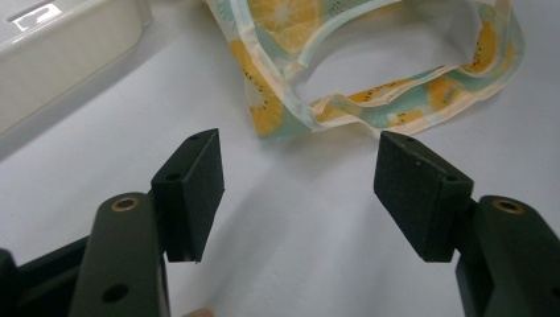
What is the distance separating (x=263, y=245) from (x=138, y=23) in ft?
0.495

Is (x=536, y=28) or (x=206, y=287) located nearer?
(x=206, y=287)

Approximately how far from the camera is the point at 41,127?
15.0 cm

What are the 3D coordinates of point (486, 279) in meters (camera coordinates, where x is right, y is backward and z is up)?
(0.046, -0.063, -0.027)

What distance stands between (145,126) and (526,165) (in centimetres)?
22.1

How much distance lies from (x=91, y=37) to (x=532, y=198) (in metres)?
0.255

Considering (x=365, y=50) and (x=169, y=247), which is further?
(x=365, y=50)

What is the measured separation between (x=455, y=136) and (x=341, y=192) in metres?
0.085

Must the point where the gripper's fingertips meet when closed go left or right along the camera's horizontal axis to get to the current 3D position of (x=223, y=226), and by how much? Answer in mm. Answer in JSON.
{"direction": "left", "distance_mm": 31}

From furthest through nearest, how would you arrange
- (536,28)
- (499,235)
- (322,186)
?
(536,28), (322,186), (499,235)

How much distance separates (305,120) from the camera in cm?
13.4

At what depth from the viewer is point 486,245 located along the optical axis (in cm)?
6.2

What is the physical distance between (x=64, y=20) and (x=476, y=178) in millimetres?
227

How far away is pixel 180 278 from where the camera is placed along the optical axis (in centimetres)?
12.4

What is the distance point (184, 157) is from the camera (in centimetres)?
8.5

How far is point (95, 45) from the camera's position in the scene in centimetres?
15.4

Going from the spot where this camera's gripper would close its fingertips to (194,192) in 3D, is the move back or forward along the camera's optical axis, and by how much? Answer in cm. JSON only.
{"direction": "back", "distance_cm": 2.7}

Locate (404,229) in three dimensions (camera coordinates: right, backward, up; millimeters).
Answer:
(40, -91, -22)

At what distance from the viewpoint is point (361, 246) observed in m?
0.137

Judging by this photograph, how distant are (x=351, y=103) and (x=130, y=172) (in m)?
0.120

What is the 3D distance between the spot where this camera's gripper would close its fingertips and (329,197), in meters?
0.051

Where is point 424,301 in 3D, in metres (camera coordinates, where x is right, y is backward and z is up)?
(0.065, -0.128, -0.064)

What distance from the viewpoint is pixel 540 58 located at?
0.713ft

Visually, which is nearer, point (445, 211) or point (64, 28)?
point (445, 211)

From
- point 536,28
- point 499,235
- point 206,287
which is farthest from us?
point 536,28

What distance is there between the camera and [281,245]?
5.27 inches

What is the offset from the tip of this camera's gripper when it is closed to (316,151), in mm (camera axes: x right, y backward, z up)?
(15, -51, -1)
